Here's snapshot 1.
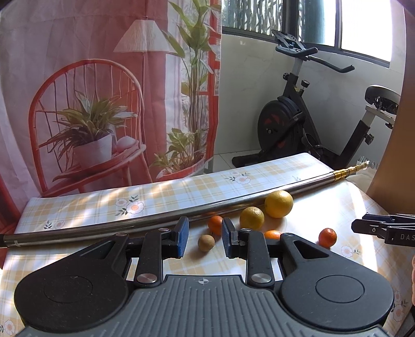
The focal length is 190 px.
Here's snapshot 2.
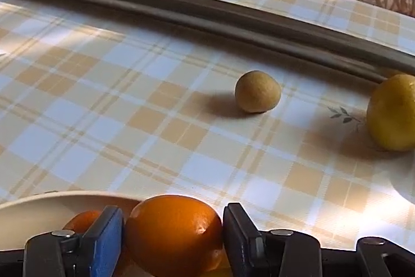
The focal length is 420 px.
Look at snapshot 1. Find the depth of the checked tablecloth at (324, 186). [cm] 46.2 cm.
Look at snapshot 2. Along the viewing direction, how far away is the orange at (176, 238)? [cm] 13.0 cm.
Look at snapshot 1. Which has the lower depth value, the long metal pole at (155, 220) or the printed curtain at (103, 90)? The long metal pole.
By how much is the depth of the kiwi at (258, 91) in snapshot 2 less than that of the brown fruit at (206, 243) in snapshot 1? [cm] 4.2 cm.
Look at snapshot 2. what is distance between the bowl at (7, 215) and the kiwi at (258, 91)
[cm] 16.3 cm.
